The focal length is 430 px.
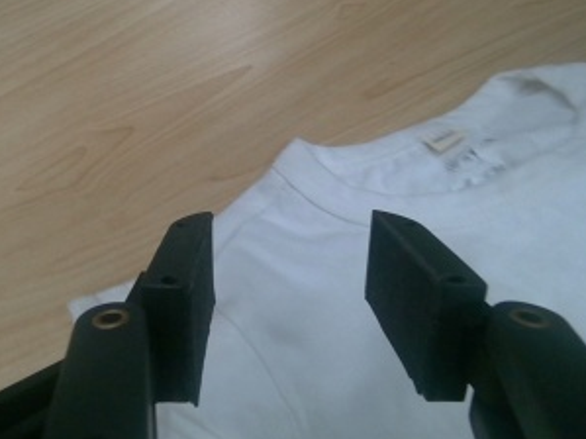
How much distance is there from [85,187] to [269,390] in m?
0.122

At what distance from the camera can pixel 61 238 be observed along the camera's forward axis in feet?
0.577

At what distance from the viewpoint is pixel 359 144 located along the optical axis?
0.208m

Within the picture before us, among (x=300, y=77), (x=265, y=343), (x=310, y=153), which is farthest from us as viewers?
(x=300, y=77)

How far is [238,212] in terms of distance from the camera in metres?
0.187

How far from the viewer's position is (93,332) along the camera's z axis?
61mm

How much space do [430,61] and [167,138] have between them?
0.476 ft

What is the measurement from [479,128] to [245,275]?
0.435ft

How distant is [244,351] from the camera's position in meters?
0.158

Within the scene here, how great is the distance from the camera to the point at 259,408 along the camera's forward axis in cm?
14.9

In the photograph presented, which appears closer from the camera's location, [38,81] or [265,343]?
[265,343]

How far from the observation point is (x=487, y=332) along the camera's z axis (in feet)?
0.231

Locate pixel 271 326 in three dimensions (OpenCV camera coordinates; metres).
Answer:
(-0.009, 0.041, 0.164)

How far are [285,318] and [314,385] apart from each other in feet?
0.086

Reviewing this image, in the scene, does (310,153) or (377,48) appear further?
(377,48)

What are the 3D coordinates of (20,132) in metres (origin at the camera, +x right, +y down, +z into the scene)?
(-0.139, -0.044, 0.202)

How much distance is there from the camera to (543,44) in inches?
9.68

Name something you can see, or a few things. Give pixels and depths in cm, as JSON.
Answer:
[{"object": "shirt", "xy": [516, 210], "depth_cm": 18.7}]
